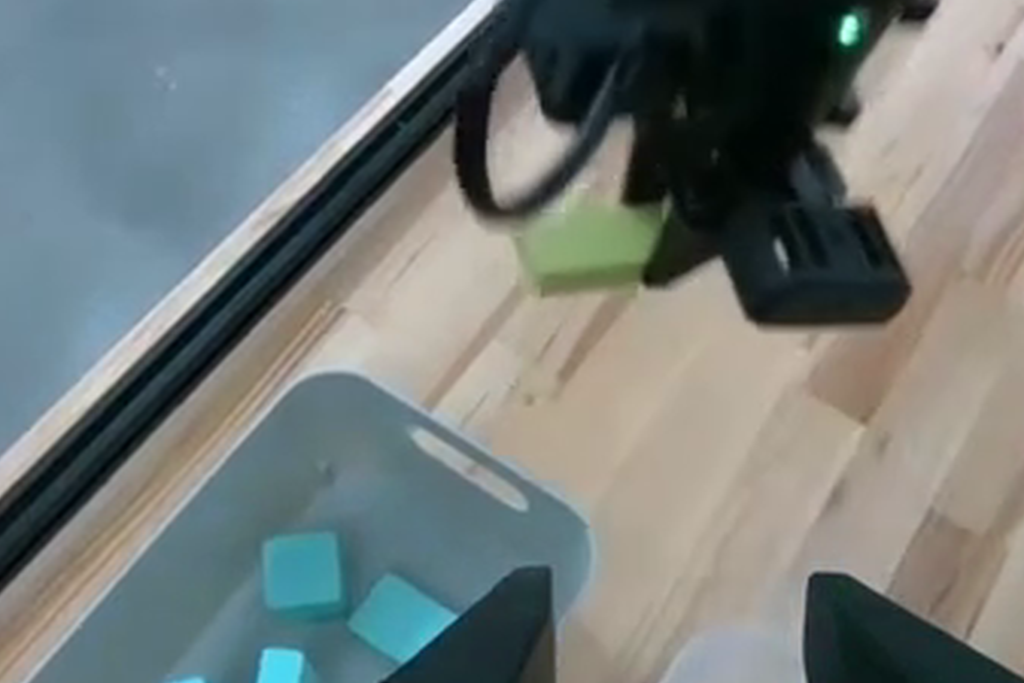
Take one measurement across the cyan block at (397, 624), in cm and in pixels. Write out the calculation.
Real size ≈ 3.0 cm
Endpoints: (378, 651), (420, 592)
Size in the image = √((420 - 378)² + (651 - 592)²) = 72 px
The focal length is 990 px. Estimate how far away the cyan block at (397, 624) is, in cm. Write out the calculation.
Depth = focal length × real size / size in the image = 990 × 3.0 / 72 = 41.2 cm
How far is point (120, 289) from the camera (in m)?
1.431
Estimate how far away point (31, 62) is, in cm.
157.9
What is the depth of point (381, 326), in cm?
48.5
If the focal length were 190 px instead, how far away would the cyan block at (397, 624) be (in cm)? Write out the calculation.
Depth = focal length × real size / size in the image = 190 × 3.0 / 72 = 7.9 cm
